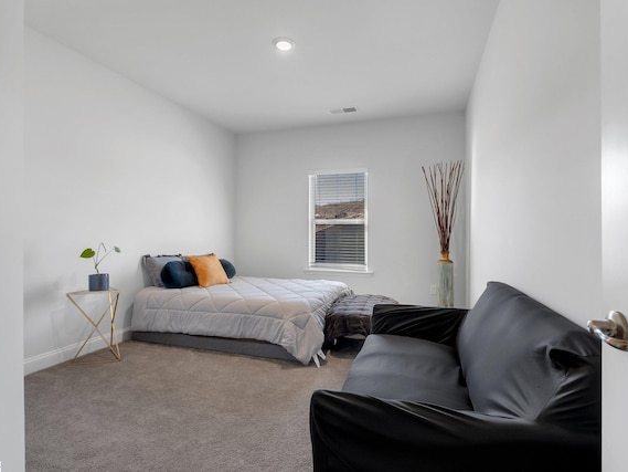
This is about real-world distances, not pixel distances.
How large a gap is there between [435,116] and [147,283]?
401 centimetres

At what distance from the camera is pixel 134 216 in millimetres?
3595

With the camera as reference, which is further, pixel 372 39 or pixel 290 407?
pixel 372 39

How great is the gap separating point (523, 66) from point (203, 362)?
3017 millimetres

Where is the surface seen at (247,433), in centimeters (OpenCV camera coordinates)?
(-35, 106, 184)

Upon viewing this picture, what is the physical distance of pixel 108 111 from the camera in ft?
10.9

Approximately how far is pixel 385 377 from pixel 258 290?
224cm

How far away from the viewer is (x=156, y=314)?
3.37m

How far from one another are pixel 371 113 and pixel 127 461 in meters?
4.11

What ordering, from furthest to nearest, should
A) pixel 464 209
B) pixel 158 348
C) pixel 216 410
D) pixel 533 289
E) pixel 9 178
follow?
pixel 464 209
pixel 158 348
pixel 216 410
pixel 533 289
pixel 9 178

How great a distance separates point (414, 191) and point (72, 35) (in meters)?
3.80

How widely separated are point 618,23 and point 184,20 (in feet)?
8.81

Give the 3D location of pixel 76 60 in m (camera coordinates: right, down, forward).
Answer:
(-2.05, -1.52, 3.02)

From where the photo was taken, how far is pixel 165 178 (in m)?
3.99

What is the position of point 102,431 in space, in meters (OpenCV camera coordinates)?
(-1.14, 1.05, 1.87)

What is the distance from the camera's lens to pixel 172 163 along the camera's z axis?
4090 mm

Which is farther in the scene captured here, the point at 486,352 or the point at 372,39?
the point at 372,39

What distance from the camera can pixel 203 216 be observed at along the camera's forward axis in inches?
182

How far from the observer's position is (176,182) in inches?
163

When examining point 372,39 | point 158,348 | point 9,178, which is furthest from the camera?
point 158,348

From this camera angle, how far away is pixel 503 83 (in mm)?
2148

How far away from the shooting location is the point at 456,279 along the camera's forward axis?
4.28 metres

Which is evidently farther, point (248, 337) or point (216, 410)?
point (248, 337)
